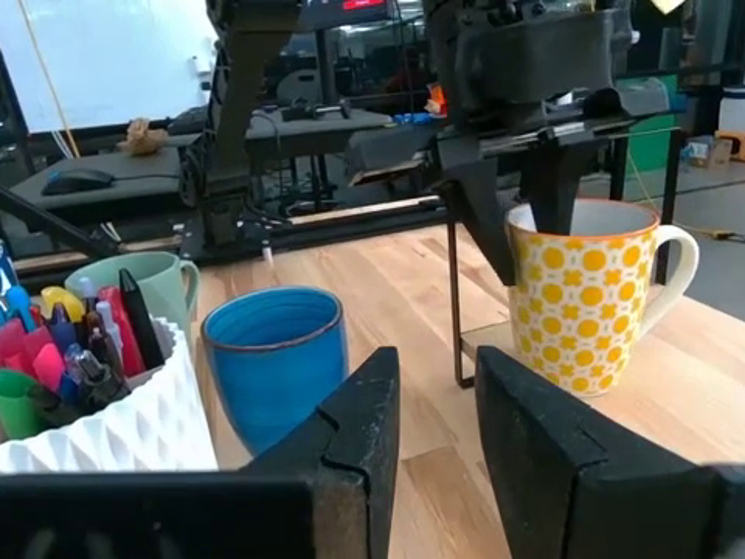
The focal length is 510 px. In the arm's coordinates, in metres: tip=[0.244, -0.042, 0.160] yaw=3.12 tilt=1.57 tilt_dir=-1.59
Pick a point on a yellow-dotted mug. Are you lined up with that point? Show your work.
Yellow-dotted mug: at (582, 311)
Where the gripper would land if it went straight down: below the image
Offset right in the image ≈ 0.088 m
Offset up in the image ≈ 0.157 m
Image right, in the arm's axes = (cos(yaw), sin(yaw)) = (cos(3.12), sin(3.12)) = (-1.000, 0.022)
Image up, in the arm's axes = (-sin(yaw), cos(yaw)) = (-0.022, -1.000)
Move = offset right × image right + offset up × image up = 0.088 × (-1.000, 0.022) + 0.157 × (-0.022, -1.000) = (-0.091, -0.155) m
New position = tip + move = (0.244, -0.042) + (-0.091, -0.155) = (0.153, -0.197) m
Distance to move = √((-0.091)² + (-0.155)²) = 0.180 m
Lined up (within 0.02 m)? 0.180 ≥ 0.02, so no
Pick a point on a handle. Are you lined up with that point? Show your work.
Handle: at (683, 269)
Where the gripper would land if it went straight down: below the image
Offset right in the image ≈ 0.171 m
Offset up in the image ≈ 0.209 m
Image right, in the arm's axes = (cos(yaw), sin(yaw)) = (cos(3.12), sin(3.12)) = (-1.000, 0.022)
Image up, in the arm's axes = (-sin(yaw), cos(yaw)) = (-0.022, -1.000)
Move = offset right × image right + offset up × image up = 0.171 × (-1.000, 0.022) + 0.209 × (-0.022, -1.000) = (-0.176, -0.205) m
New position = tip + move = (0.244, -0.042) + (-0.176, -0.205) = (0.068, -0.247) m
Distance to move = √((-0.176)² + (-0.205)²) = 0.270 m
Lined up (within 0.02 m)? 0.270 ≥ 0.02, so no
